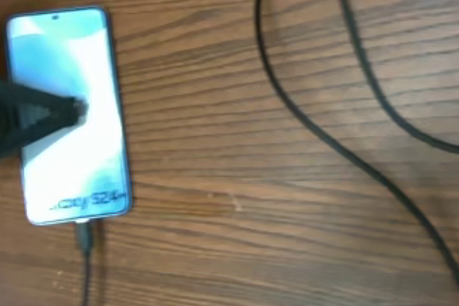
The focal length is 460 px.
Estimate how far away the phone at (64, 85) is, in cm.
35.7
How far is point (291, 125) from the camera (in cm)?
30.8
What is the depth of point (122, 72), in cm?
35.2
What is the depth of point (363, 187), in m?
0.294
